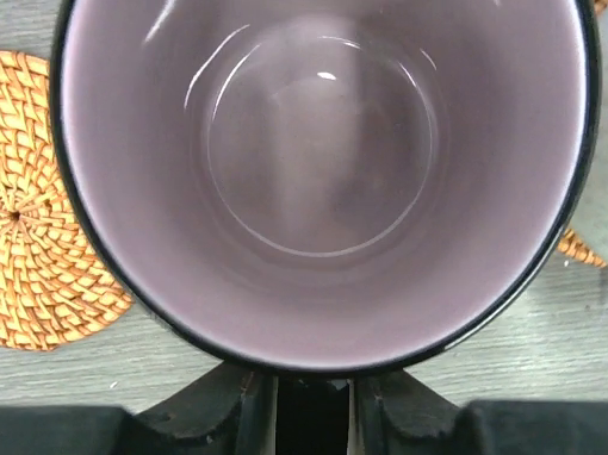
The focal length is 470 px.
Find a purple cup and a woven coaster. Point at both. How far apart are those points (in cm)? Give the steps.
Purple cup: pixel (329, 178), depth ≈ 15.0 cm
Woven coaster: pixel (24, 282), depth ≈ 17.4 cm
Gap in the image plane ≈ 11.9 cm
Depth gap = 17.4 − 15.0 = 2.4 cm
Straight-line distance = √(gap in the image plane² + depth gap²) = √(11.9² + 2.4²) = 12.1 cm
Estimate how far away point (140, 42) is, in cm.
8.5
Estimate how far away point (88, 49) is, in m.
0.073
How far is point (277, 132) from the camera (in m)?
0.147
